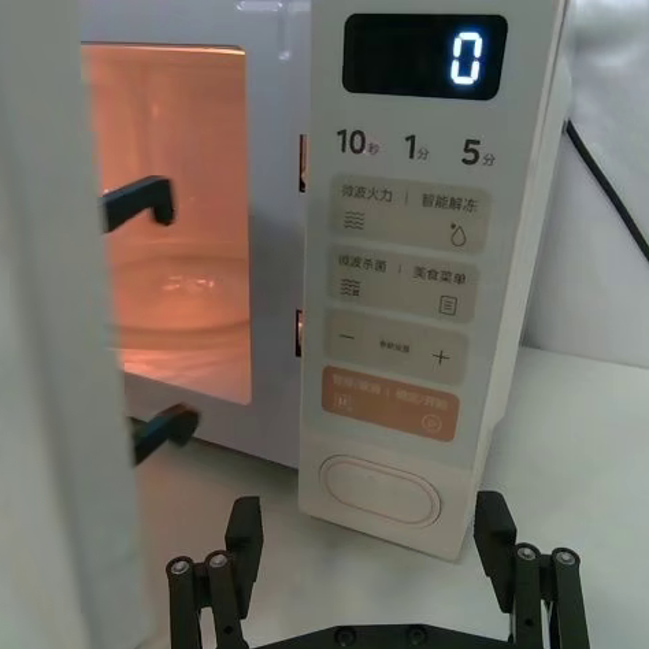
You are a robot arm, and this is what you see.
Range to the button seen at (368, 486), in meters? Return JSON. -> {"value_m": 0.245}
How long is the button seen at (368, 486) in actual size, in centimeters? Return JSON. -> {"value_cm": 5.6}
